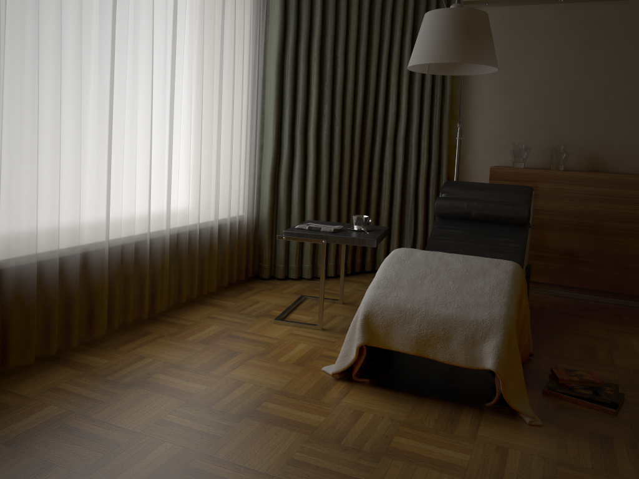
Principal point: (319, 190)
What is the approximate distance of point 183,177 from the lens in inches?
124

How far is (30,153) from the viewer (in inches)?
87.1

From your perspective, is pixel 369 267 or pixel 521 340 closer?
pixel 521 340

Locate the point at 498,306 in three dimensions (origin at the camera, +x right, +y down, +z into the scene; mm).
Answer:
(708, 462, 2182)

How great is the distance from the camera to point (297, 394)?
2206 mm

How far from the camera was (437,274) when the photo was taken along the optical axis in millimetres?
2423

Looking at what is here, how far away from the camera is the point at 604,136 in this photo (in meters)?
4.16

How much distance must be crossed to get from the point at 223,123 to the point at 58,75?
130cm

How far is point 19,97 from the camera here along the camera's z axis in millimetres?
2154

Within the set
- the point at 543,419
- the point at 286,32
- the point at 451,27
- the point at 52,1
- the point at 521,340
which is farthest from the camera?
the point at 286,32

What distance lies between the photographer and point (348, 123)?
4086 mm

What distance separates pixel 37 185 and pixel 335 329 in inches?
65.1

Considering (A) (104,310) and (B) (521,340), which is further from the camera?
(A) (104,310)

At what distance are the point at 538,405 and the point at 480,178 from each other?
2.56m

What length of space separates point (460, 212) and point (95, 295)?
213 cm

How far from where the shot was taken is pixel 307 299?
354 cm

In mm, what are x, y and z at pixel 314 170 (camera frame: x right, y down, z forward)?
(-34, -140, 3976)

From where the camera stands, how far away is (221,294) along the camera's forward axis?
3581 mm

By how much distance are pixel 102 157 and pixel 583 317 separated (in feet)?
9.75

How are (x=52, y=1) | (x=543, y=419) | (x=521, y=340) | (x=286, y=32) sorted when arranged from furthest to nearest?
(x=286, y=32) > (x=521, y=340) > (x=52, y=1) > (x=543, y=419)

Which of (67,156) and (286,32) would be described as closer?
(67,156)

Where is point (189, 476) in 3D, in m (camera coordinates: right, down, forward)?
(-0.39, 0.85, 1.64)

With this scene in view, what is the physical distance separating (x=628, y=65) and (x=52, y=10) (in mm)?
3839
